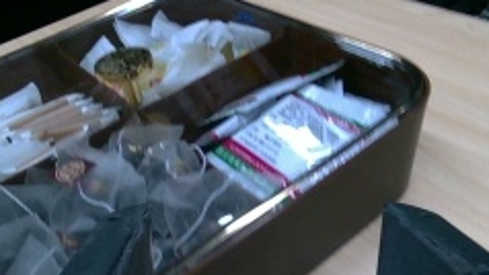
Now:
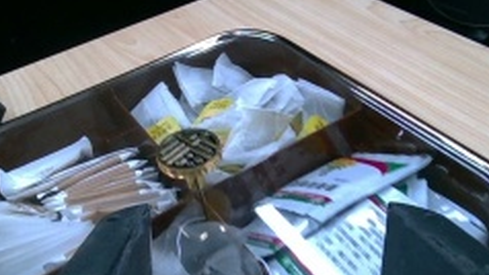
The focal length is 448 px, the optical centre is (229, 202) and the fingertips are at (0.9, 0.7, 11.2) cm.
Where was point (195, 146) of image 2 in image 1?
[129, 57]
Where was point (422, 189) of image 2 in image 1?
[339, 89]
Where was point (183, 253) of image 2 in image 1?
[125, 150]
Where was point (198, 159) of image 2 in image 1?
[131, 65]
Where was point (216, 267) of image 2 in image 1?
[154, 156]
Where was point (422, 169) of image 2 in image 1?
[337, 70]
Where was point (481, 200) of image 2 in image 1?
[388, 87]
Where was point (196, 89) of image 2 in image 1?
[136, 40]
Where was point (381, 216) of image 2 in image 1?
[301, 106]
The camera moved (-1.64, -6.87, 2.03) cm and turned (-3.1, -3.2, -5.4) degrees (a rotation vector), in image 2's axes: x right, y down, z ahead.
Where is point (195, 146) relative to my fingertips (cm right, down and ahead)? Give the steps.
Same point in image 1: (129, 57)
Lens distortion: small
Without the rotation = (129, 57) rotated by (3.1, 3.2, 5.4) degrees = (169, 24)
Parallax in y = 24 - 146 = -122 px
Pixels from centre = 24 - 202 = -178 px
Depth = (focal length × move down - pixels from centre × move ahead) / parallax = (448 × (-6.87) - (-178) × 2.03) / (-122) = (-3077.76 - (-361.34)) / (-122) = -2716.42 / (-122) = 22.3 cm
Right of the camera = (x - centre x) × depth / focal length = (195 - 229) × 22.3 / 448 = -1.7 cm
Down from the camera = (y - centre y) × depth / focal length = (146 - 202) × 22.3 / 448 = -2.8 cm
From the fingertips = (right, down, depth) - fingertips = (-1.7, -2.8, 22.3) - (0.9, 0.7, 11.2) = (-2.6, -3.5, 11.1) cm
Between the fingers? no
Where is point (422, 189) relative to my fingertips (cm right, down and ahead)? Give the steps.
Same point in image 1: (339, 89)
Lens distortion: small
Without the rotation = (339, 89) rotated by (3.1, 3.2, 5.4) degrees = (379, 73)
Parallax in y = 73 - 189 = -116 px
Pixels from centre = 73 - 202 = -129 px
Depth = (focal length × move down - pixels from centre × move ahead) / parallax = (448 × (-6.87) - (-129) × 2.03) / (-116) = (-3077.76 - (-261.87)) / (-116) = -2815.89 / (-116) = 24.3 cm
Right of the camera = (x - centre x) × depth / focal length = (422 - 229) × 24.3 / 448 = 10.5 cm
Down from the camera = (y - centre y) × depth / focal length = (189 - 202) × 24.3 / 448 = -0.7 cm
From the fingertips = (right, down, depth) - fingertips = (10.5, -0.7, 24.3) - (0.9, 0.7, 11.2) = (9.6, -1.4, 13.1) cm
Between the fingers? no
